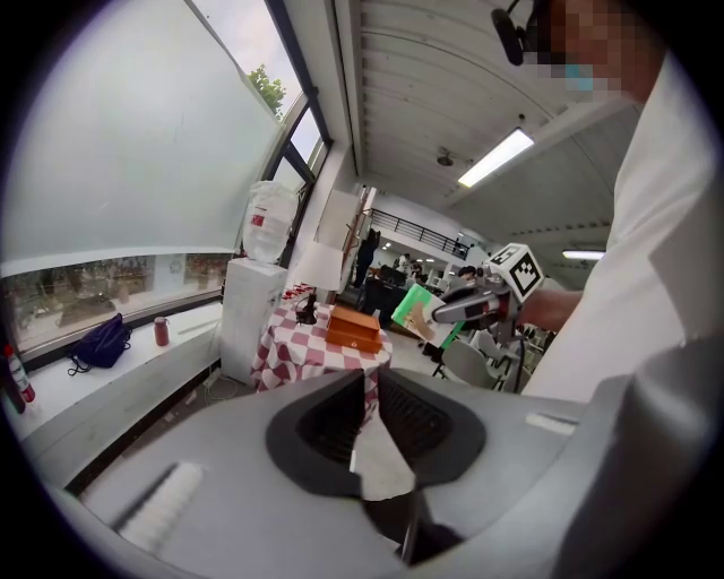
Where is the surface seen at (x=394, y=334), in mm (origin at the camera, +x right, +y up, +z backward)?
(559, -849, -3010)

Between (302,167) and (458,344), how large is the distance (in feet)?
7.747

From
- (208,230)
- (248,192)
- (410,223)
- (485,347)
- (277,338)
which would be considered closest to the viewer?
(277,338)

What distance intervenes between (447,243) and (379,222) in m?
1.993

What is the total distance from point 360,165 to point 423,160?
3.672 ft

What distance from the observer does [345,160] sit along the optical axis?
83.96 inches

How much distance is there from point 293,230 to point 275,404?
2.410 meters

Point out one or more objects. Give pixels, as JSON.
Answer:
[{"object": "white water dispenser", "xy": [261, 300]}]

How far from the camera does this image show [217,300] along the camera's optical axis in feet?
3.828

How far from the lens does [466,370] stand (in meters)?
1.101

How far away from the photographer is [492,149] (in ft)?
3.680

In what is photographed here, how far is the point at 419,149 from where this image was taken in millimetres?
2014

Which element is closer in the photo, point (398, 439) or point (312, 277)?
point (398, 439)

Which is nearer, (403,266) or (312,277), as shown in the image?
(312,277)

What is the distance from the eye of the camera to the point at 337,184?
7.419 ft

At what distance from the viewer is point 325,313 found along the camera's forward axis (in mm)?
936

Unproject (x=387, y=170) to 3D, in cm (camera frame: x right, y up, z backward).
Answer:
(45.8, 225.4, -287.0)

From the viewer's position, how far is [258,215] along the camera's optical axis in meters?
0.807
